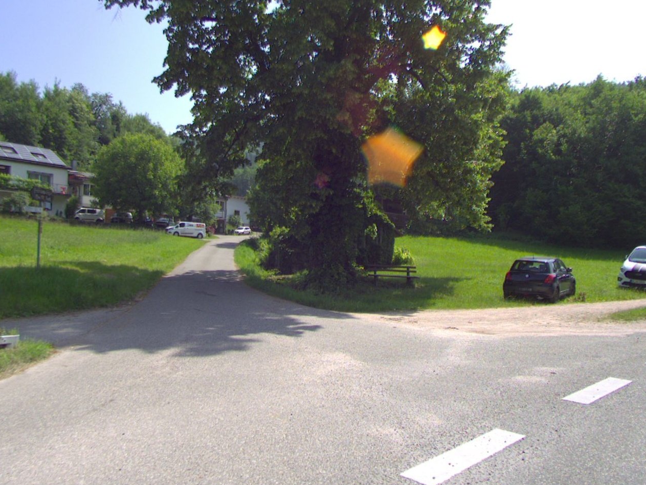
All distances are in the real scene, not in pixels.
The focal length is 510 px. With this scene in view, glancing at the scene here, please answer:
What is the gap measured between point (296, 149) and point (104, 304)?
26.0 feet

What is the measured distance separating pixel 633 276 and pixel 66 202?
58.7 metres

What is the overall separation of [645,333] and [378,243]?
2113 centimetres

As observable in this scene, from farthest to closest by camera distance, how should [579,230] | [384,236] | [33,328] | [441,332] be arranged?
[579,230], [384,236], [441,332], [33,328]

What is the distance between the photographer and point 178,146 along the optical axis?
2241 cm

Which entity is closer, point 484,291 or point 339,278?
point 484,291

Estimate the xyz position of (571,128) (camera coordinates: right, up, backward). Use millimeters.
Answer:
(23776, 10582, -51697)

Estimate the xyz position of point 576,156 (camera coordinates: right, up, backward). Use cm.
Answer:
(2339, 762, -4975)

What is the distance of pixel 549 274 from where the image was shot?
17.5m

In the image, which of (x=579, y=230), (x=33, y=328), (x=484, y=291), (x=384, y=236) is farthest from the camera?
(x=579, y=230)

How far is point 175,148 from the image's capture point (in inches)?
885

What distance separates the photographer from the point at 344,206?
2113 cm

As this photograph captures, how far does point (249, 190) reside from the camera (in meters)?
55.0

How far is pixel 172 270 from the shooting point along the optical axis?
24.0 meters

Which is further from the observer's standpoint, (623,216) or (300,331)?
(623,216)

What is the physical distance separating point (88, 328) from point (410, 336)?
600 centimetres

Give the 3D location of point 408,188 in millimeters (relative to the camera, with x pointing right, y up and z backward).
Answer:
(3216, 1983, -19747)

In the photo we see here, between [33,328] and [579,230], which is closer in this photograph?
[33,328]

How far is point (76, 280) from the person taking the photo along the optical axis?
1291 centimetres

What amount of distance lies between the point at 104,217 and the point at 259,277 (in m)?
57.2

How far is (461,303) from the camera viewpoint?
15.7 m

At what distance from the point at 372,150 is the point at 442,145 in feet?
8.27

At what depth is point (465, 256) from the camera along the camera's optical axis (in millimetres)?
35211
